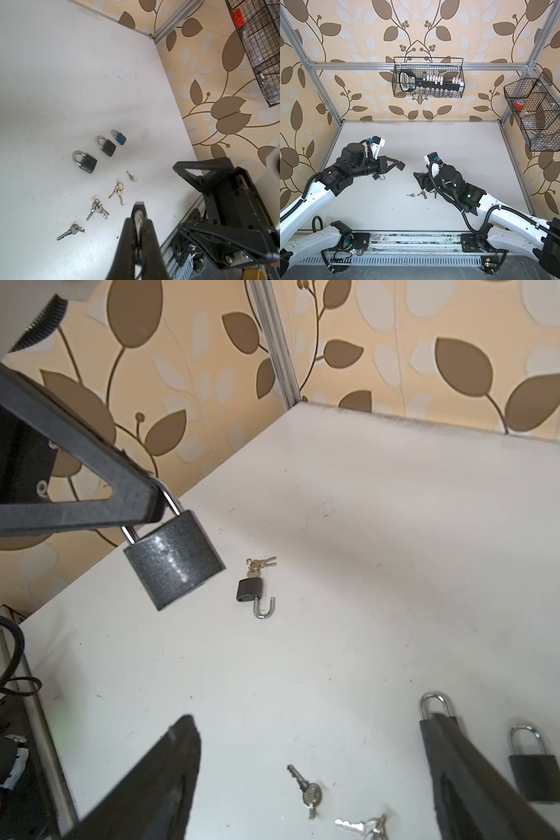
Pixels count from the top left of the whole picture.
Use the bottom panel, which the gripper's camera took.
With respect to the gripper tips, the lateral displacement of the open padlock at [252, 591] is 77 millimetres to the left.
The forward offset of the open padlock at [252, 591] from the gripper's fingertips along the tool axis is 290 millimetres.
